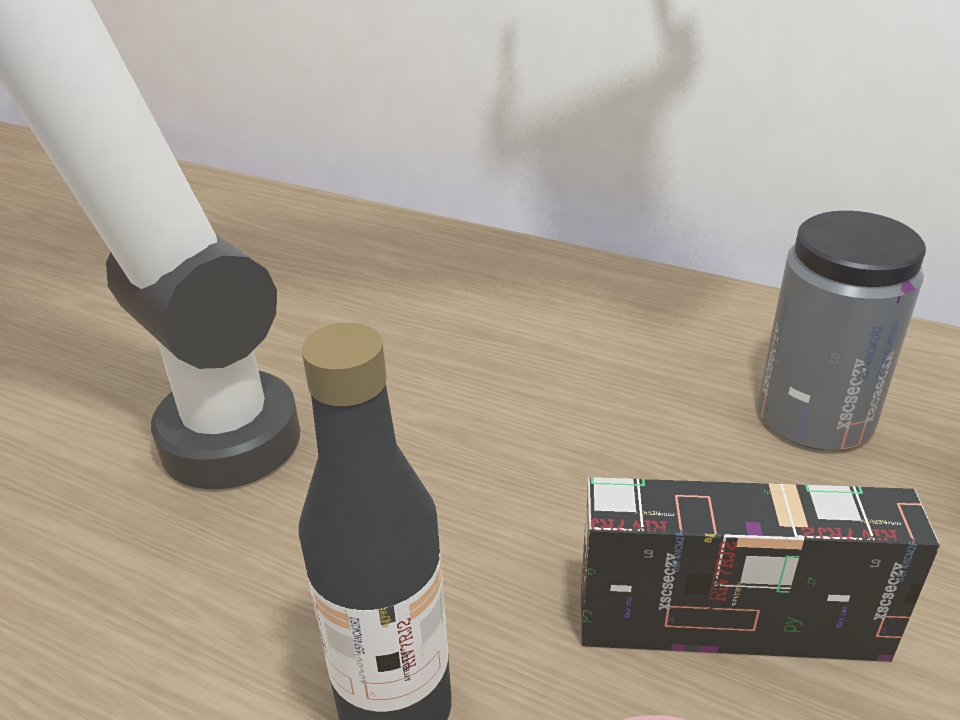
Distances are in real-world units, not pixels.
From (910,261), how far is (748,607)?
23.2 centimetres

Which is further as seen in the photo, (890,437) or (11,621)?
(890,437)

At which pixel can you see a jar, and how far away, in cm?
(839, 327), 54.5 cm

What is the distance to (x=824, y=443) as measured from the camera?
599mm

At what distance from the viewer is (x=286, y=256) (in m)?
0.851

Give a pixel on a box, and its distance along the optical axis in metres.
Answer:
[752,567], 0.438 metres

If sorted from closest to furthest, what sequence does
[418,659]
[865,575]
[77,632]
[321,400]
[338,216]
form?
[321,400] < [418,659] < [865,575] < [77,632] < [338,216]

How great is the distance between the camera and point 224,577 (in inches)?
20.99

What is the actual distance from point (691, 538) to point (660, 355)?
29.3cm

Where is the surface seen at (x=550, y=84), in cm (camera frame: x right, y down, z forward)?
(6.8, -26.7, 85.1)

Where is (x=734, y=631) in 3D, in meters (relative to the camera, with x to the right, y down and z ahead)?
(0.136, 0.145, 0.468)

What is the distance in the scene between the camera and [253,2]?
959 mm

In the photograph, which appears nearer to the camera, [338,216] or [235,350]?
[235,350]

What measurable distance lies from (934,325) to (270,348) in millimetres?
550

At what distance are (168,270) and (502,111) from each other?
0.478m

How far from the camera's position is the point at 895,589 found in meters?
0.439

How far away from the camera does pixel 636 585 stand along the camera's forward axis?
0.452 meters

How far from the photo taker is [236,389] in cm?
57.6

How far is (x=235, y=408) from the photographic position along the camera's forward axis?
58.2 cm
